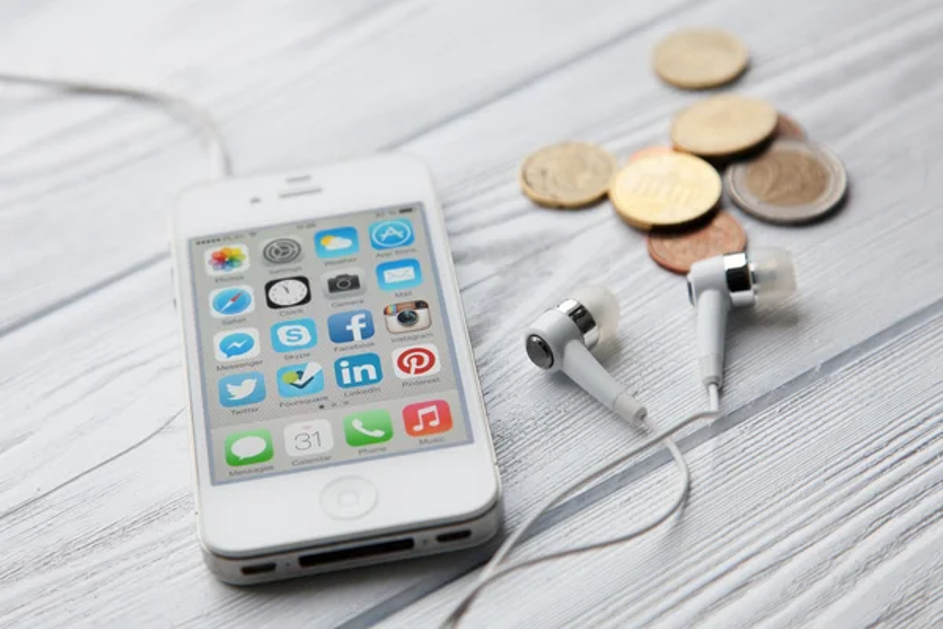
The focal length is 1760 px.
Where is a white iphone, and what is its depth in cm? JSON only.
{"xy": [329, 373], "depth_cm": 34.9}
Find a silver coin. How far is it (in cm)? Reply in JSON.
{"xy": [788, 183], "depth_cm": 38.8}
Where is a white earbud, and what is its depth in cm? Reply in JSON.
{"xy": [734, 293], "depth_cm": 36.0}
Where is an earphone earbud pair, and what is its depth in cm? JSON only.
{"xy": [601, 323], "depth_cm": 36.0}
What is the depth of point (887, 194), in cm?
38.4
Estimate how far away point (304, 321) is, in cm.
35.7
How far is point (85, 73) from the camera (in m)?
0.431
